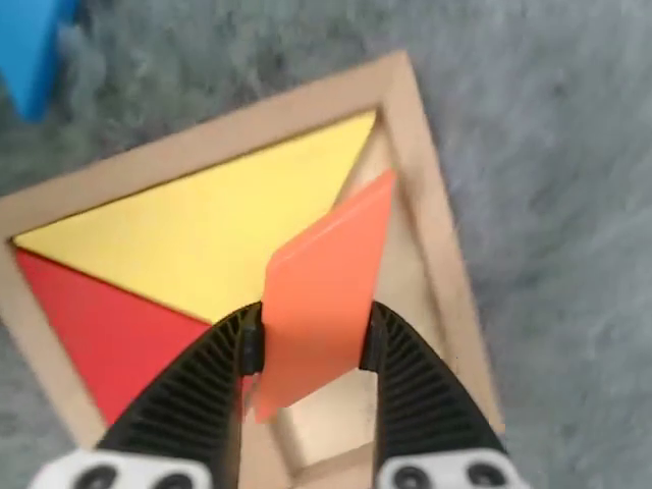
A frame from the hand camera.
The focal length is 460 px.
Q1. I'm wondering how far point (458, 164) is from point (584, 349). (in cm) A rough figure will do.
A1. I get 8 centimetres.

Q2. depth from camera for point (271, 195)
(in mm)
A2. Roughly 120 millimetres from the viewpoint.

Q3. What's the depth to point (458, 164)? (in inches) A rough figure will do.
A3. The camera is 5 inches from point (458, 164).

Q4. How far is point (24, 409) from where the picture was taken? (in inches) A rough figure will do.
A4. Looks like 5 inches.

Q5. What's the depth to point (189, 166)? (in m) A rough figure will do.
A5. Maybe 0.12 metres.

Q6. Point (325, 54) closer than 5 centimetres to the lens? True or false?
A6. false

